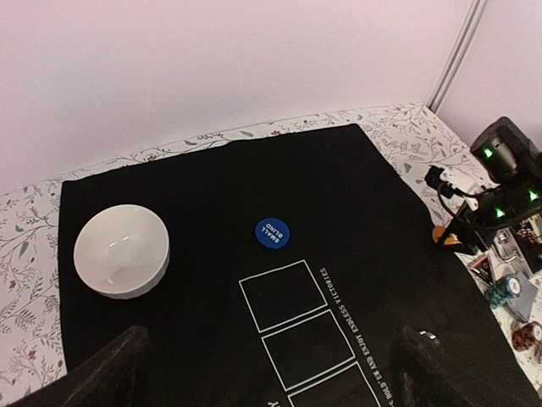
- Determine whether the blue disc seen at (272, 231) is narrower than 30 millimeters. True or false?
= false
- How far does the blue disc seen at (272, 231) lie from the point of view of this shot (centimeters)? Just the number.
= 40.5
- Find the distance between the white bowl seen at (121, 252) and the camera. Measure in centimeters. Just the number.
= 33.4
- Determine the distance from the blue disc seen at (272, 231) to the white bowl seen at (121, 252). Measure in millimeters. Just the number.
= 208
